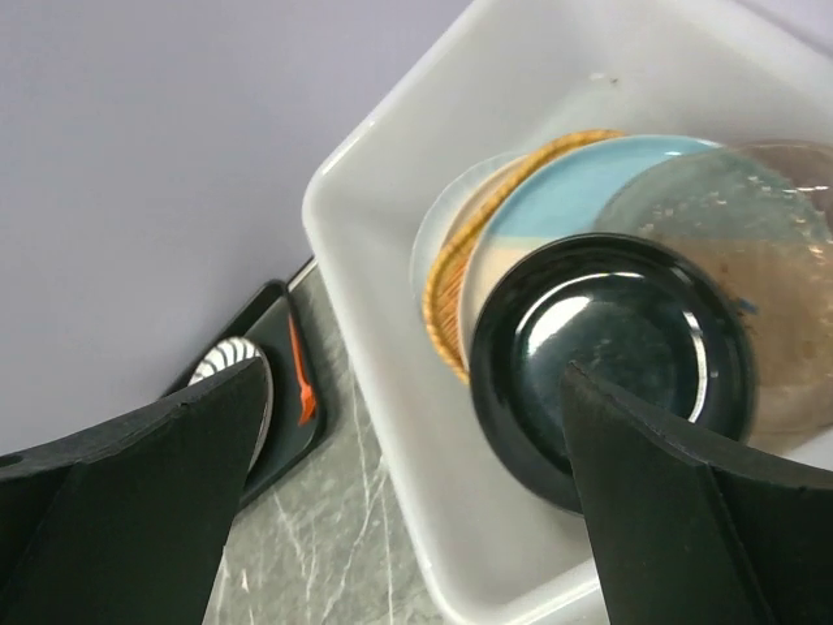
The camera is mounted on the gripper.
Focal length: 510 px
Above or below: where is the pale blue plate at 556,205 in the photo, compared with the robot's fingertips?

The pale blue plate at 556,205 appears above the robot's fingertips in the photo.

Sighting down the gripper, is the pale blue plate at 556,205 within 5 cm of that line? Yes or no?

no

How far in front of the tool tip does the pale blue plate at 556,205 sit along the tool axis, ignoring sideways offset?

17.5 cm along the approach axis.

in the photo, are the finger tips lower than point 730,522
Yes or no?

No.

